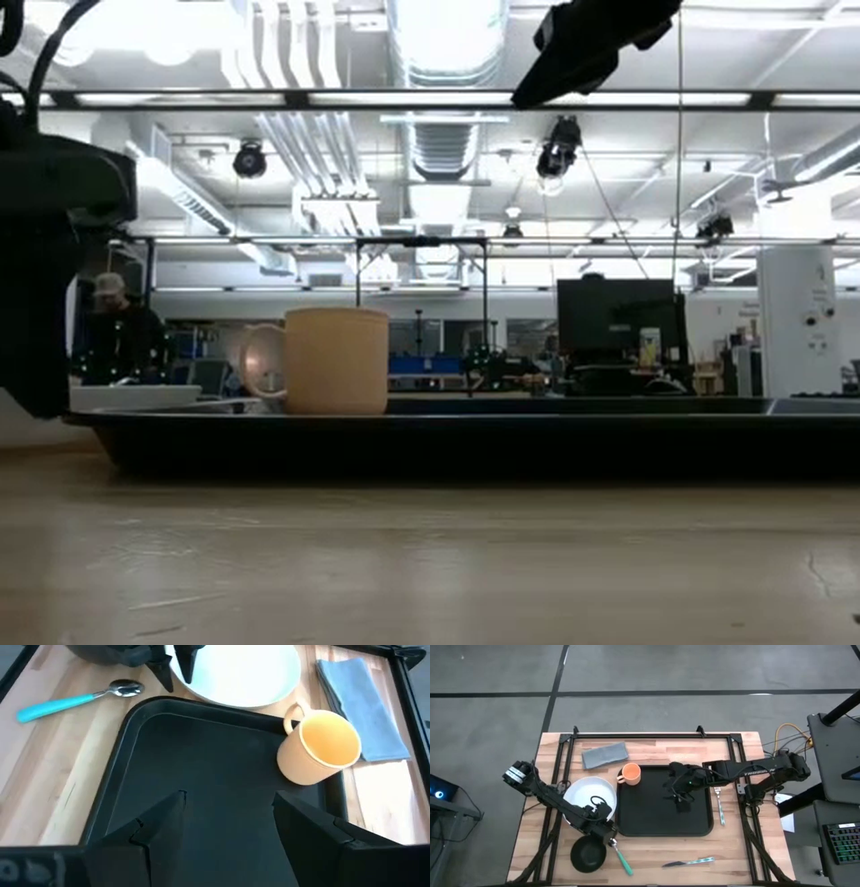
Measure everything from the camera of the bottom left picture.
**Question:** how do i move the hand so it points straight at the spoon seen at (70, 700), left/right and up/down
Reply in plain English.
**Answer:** Shift it 0.237 m to the left and 0.031 m up.

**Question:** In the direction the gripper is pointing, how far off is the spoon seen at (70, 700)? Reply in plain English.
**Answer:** 0.261 m ahead.

